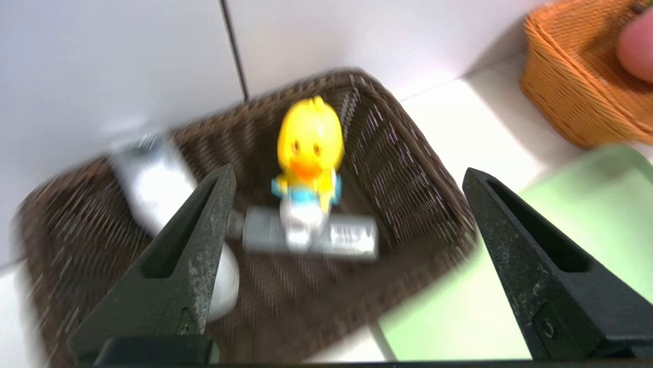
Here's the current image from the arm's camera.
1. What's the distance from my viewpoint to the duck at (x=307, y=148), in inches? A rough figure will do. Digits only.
10
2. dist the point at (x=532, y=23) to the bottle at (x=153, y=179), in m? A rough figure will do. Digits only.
0.42
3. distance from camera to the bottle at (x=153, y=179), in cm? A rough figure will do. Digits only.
24
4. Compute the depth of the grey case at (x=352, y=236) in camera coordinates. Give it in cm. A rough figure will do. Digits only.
32
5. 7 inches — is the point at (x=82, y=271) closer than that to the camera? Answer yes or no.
No
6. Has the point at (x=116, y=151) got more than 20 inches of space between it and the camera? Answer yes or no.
No
